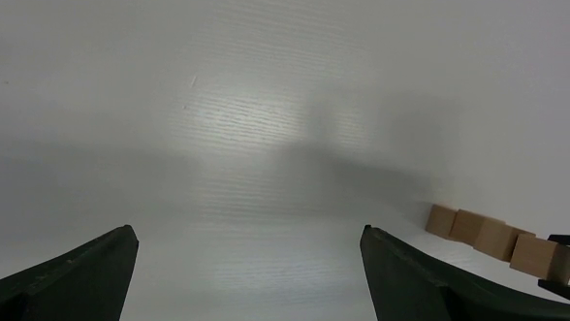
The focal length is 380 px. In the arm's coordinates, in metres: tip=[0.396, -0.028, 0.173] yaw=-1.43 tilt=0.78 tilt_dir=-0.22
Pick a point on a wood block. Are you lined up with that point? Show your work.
Wood block: pixel (497, 238)
Going straight down, the gripper lands at: (186, 182)
Gap right in the picture ≈ 0.250 m
Gap up in the picture ≈ -0.053 m
Picture right, in the arm's axes = (cos(yaw), sin(yaw)) = (cos(-1.43), sin(-1.43)) = (0.140, -0.990)
Picture up, in the arm's axes = (-sin(yaw), cos(yaw)) = (0.990, 0.140)
Move = gap right · picture right + gap up · picture up = 0.250 · (0.140, -0.990) + (-0.053) · (0.990, 0.140) = (-0.017, -0.255) m
Goal = tip + move = (0.396, -0.028) + (-0.017, -0.255) = (0.379, -0.283) m
Length of the move = √((-0.017)² + (-0.255)²) = 0.256 m
Lined up (within 0.02 m)? 0.256 ≥ 0.02, so no
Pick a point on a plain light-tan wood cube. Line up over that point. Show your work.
Plain light-tan wood cube: pixel (543, 259)
Going straight down, the gripper lands at: (186, 182)
Gap right in the picture ≈ 0.253 m
Gap up in the picture ≈ -0.060 m
Picture right, in the arm's axes = (cos(yaw), sin(yaw)) = (cos(-1.43), sin(-1.43)) = (0.140, -0.990)
Picture up, in the arm's axes = (-sin(yaw), cos(yaw)) = (0.990, 0.140)
Move = gap right · picture right + gap up · picture up = 0.253 · (0.140, -0.990) + (-0.060) · (0.990, 0.140) = (-0.024, -0.259) m
Goal = tip + move = (0.396, -0.028) + (-0.024, -0.259) = (0.372, -0.287) m
Length of the move = √((-0.024)² + (-0.259)²) = 0.260 m
Lined up before the move (within 0.02 m)? 0.260 ≥ 0.02, so no
